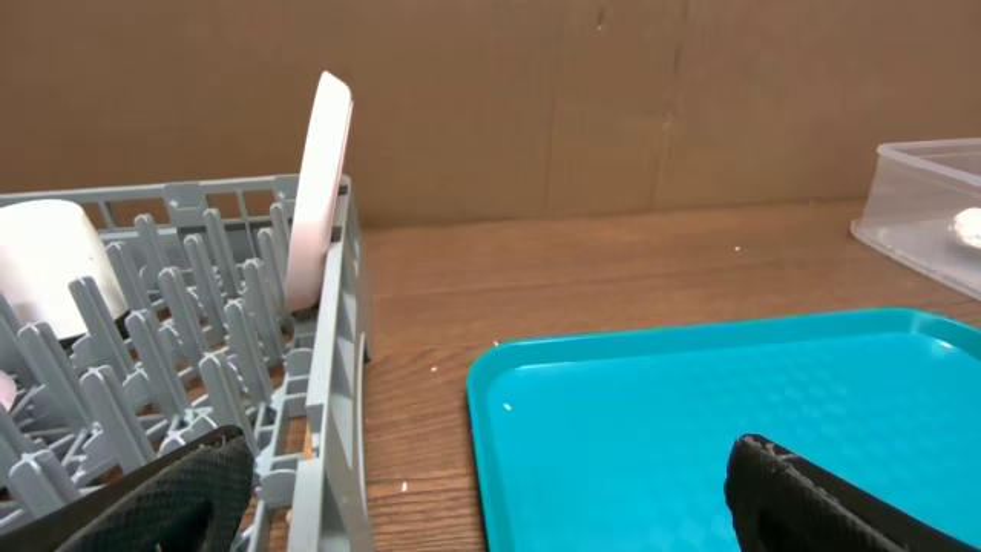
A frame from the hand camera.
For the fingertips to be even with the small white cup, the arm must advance 23.9 cm.
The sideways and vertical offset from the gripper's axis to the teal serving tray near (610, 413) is 8.1 cm to the right and 15.9 cm down.
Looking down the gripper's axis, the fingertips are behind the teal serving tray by 19.2 cm.
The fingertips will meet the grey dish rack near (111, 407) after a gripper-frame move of 18.3 cm to the left, 8.9 cm down and 11.5 cm forward.
